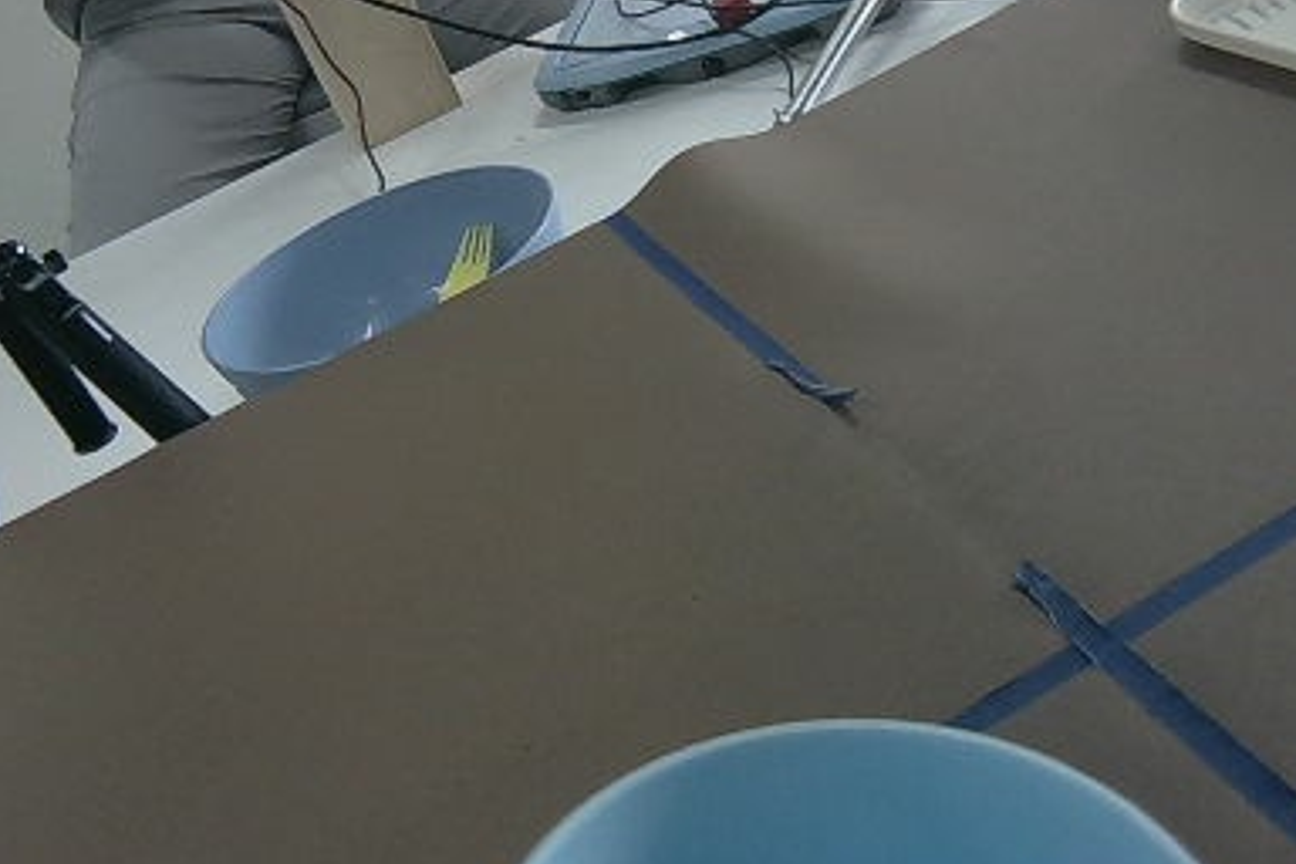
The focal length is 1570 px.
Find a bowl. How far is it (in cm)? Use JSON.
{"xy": [359, 271], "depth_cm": 87.8}
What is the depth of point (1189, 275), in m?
0.537
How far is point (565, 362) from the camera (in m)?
0.635
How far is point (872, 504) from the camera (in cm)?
49.1
